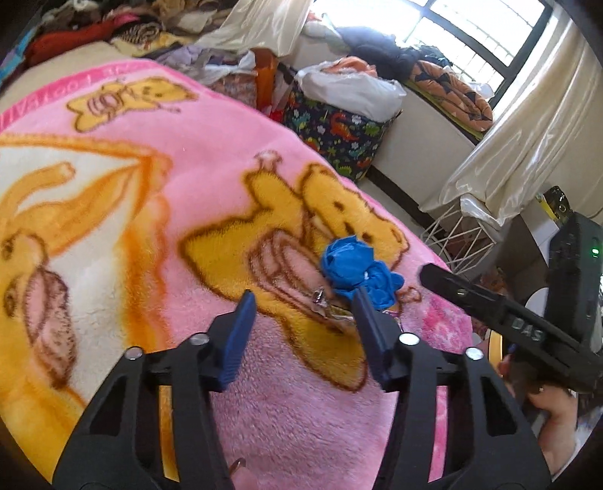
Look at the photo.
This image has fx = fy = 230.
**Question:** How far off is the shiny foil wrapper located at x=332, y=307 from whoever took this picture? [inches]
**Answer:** 6.7 in

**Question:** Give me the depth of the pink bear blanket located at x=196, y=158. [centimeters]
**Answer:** 19.5 cm

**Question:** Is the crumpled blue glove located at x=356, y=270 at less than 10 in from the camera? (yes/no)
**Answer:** Yes

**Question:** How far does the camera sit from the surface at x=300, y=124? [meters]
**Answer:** 0.988 m

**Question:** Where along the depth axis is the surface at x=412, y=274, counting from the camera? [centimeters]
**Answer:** 23.3 cm

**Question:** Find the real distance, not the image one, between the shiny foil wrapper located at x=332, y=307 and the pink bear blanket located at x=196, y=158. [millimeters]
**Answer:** 179 mm

